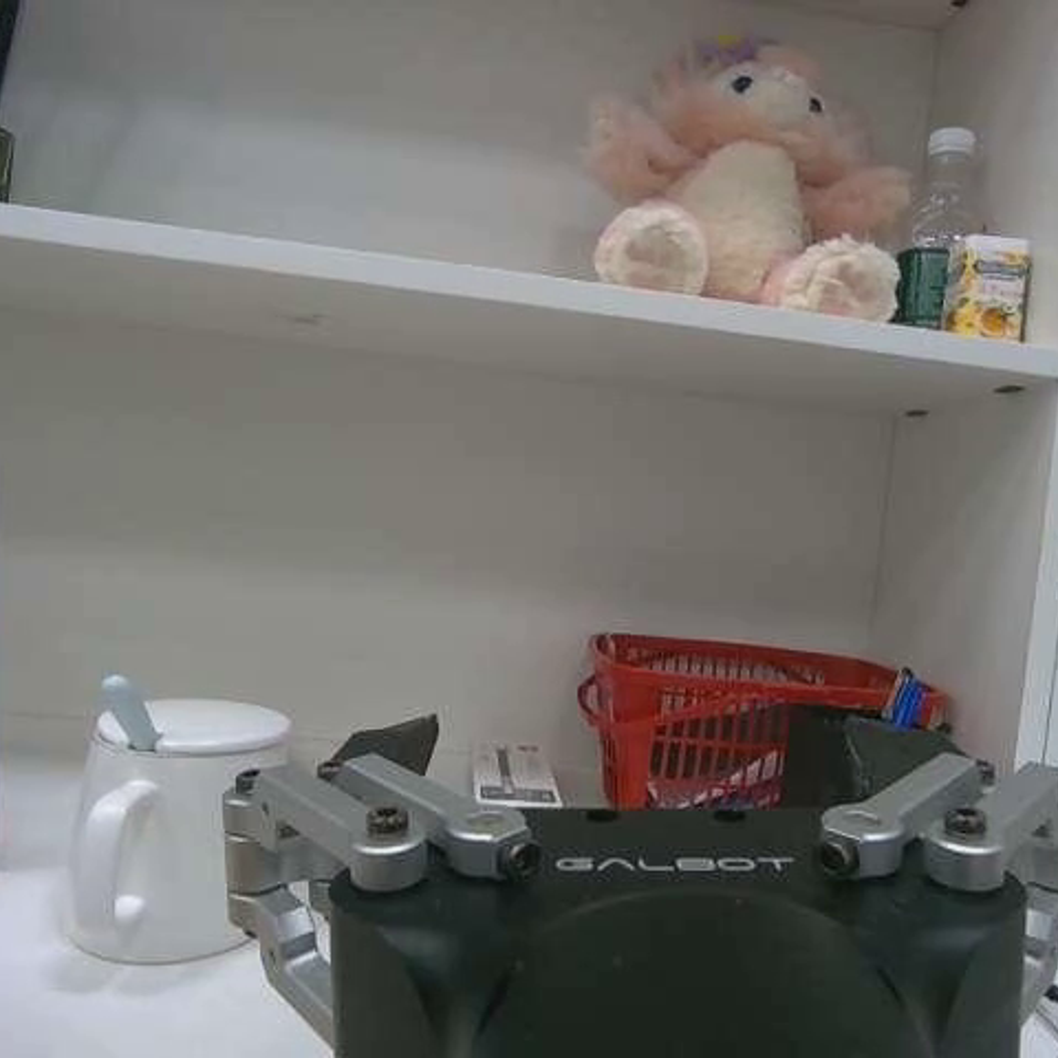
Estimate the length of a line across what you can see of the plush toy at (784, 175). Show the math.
True size ≈ 23.2 cm
Endpoints: (590, 148), (906, 192)
Apparent size = √((906 − 590)² + (192 − 148)²) = 319 px
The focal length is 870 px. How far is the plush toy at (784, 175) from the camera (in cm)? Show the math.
Depth = focal length × true size ÷ apparent size = 870 × 23.2 ÷ 319 = 63.3 cm
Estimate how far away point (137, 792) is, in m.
0.36
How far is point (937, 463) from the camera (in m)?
0.67
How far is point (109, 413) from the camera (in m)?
0.70
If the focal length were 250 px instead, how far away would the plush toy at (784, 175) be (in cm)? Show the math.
Depth = focal length × true size ÷ apparent size = 250 × 23.2 ÷ 319 = 18.2 cm
